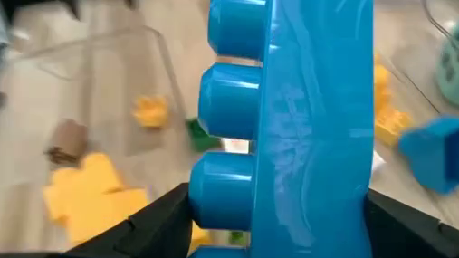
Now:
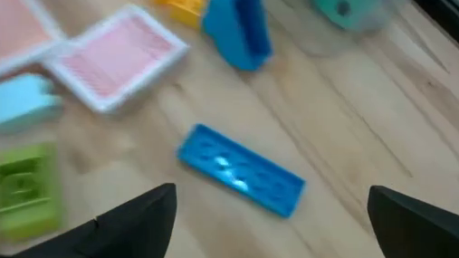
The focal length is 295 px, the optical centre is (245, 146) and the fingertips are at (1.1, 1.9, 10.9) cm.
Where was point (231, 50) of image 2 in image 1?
[426, 174]
